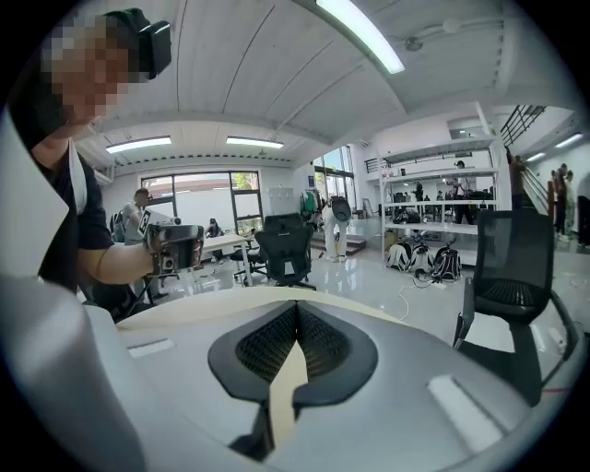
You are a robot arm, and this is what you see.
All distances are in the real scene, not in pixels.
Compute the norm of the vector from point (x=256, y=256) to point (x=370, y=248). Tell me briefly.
Estimated: 2.53m.
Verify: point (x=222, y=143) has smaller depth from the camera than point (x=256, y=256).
no
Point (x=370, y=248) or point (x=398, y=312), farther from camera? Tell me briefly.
I think point (x=370, y=248).
